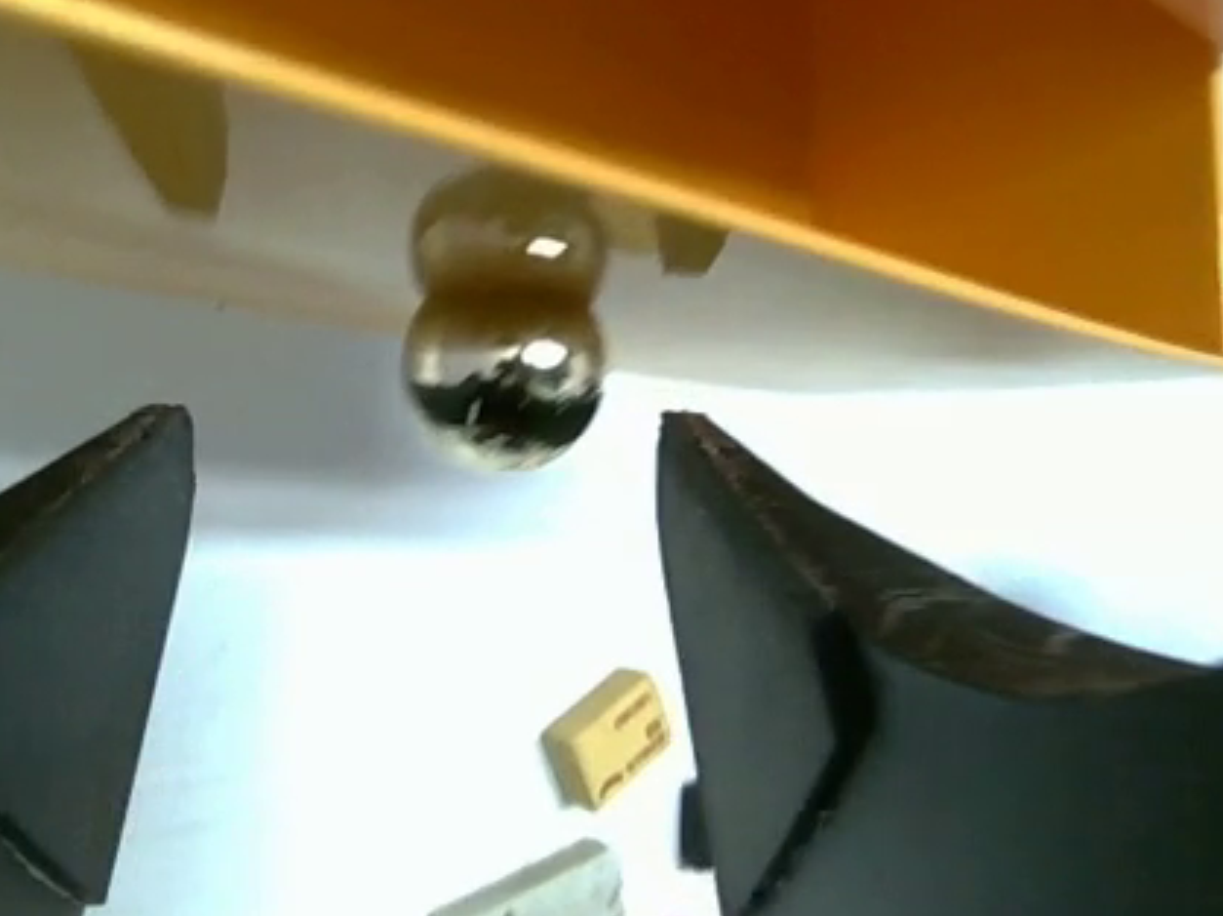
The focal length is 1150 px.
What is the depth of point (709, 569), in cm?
11.7
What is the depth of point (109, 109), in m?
0.087
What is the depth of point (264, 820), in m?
0.253
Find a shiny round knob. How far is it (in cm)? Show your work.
Pixel: (504, 370)
Edges: (408, 381), (601, 381)
Apparent size = 601 - 408 = 193 px
True size: about 2.1 cm
Depth = focal length * true size / apparent size = 1150 * 2.1 / 193 = 12.5 cm
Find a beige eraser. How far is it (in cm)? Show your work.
Pixel: (615, 733)
Edges: (556, 781), (657, 697)
Apparent size = sqrt((657 - 556)^2 + (781 - 697)^2) = 131 px
True size: about 3.5 cm
Depth = focal length * true size / apparent size = 1150 * 3.5 / 131 = 30.7 cm
